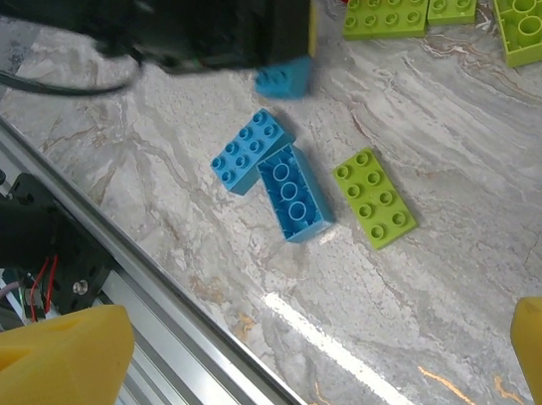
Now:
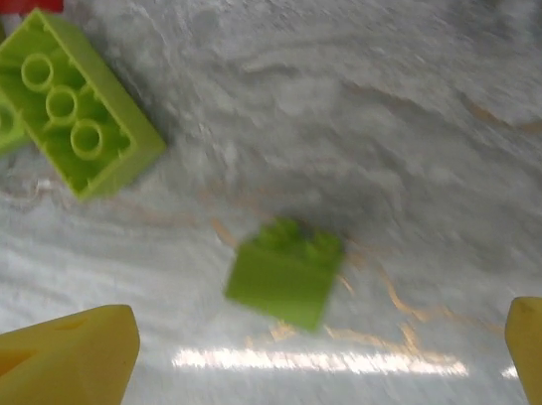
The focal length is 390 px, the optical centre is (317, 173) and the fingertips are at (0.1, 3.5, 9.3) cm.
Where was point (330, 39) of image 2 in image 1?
out of view
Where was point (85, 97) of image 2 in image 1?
[541, 4]
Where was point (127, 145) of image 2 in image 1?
out of view
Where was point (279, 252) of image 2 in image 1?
out of view
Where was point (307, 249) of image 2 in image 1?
out of view
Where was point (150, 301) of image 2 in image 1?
[489, 138]
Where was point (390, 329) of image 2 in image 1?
out of view
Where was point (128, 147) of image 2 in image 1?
out of view
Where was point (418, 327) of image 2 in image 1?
out of view
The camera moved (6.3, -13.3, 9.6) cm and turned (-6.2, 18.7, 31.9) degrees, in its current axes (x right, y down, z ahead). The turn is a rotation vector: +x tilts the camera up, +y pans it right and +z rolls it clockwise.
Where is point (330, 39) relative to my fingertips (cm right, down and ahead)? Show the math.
Match in image 1: out of view, so can't triangulate
Estimated depth ≈ 14.3 cm
Right of the camera = (x − centre x) × depth ÷ focal length = (330 − 317) × 14.3 ÷ 390 = 0.5 cm
Down from the camera = (y − centre y) × depth ÷ focal length = (39 − 173) × 14.3 ÷ 390 = -4.9 cm
From the fingertips = (right, down, depth) − fingertips = (0.5, -4.9, 14.3) − (0.1, 3.5, 9.3) = (0.4, -8.4, 5.0) cm
Is that point where the fingertips would close? no
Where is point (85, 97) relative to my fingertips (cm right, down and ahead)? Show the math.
Match in image 1: (541, 4)
Lens distortion: small
With the camera's turn undone = (541, 4) rotated by (6.2, -18.7, -31.9) degrees = (282, -90)
Disparity in x = 282 − 85 = 197 px
Pixels from centre = 282 − 317 = -35 px
Depth = (focal length × move right − pixels from centre × move ahead) ÷ disparity = (390 × 6.3 − (-35) × 9.6) ÷ 197 = (2457 − (-336)) ÷ 197 = 2793 ÷ 197 = 14.2 cm
Right of the camera ≈ -8.6 cm
Down from the camera ≈ -2.8 cm
From the fingertips = (right, down, depth) − fingertips = (-8.6, -2.8, 14.2) − (0.1, 3.5, 9.3) = (-8.7, -6.3, 4.9) cm
Is that point where the fingertips would close? no
